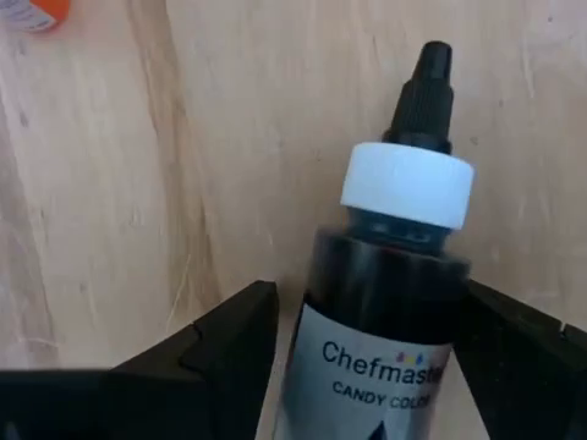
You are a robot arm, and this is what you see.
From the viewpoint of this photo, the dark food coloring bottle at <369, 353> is 8 centimetres away.
